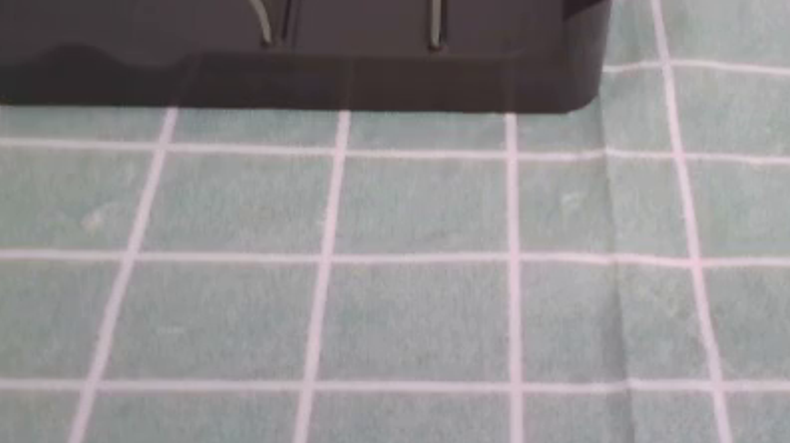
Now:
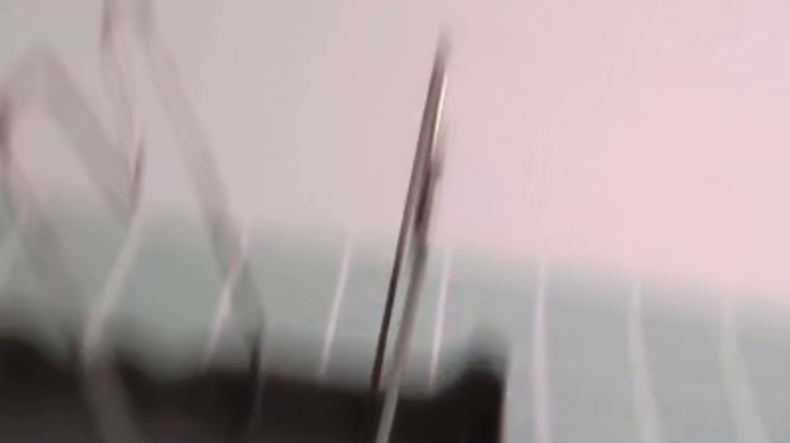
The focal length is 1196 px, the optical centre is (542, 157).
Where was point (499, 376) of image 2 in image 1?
out of view
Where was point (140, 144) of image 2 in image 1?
out of view
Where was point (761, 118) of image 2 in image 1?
out of view
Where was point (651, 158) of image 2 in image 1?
out of view
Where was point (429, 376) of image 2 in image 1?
out of view
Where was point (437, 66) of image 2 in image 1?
out of view
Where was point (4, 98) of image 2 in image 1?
out of view
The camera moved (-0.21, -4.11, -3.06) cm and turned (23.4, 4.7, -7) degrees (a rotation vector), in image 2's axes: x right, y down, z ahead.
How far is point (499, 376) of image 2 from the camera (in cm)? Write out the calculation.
Same point in image 1: out of view, so can't triangulate
Depth by eye: about 47.5 cm
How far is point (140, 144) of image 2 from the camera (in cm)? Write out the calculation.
Same point in image 1: out of view, so can't triangulate
Depth by eye: about 56.9 cm
